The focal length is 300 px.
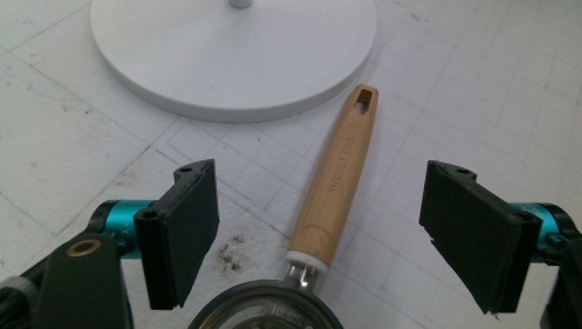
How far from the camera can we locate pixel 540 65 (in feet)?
0.761

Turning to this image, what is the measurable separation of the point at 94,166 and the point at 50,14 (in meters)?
0.139

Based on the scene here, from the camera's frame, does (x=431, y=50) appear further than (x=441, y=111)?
Yes

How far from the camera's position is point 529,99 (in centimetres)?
21.4

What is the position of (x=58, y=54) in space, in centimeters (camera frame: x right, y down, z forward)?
(-15.6, -7.4, 19.8)

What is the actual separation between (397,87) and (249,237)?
14.5 centimetres

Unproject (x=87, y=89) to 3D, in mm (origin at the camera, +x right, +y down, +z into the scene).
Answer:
(-128, -47, 187)

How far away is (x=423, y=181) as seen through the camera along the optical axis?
174mm

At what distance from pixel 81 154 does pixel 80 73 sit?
6.3 cm

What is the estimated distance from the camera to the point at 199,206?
0.089 metres

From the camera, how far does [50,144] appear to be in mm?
167

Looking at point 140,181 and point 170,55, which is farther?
point 170,55

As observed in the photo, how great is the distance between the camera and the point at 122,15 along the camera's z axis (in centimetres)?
20.3

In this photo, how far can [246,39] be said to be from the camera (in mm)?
203

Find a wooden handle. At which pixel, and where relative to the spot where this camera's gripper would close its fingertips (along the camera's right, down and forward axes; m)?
(335, 180), offset (0.012, 0.002, 0.037)

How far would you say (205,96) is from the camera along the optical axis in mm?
176

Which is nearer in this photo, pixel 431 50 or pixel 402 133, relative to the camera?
pixel 402 133

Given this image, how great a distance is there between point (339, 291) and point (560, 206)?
0.144 meters
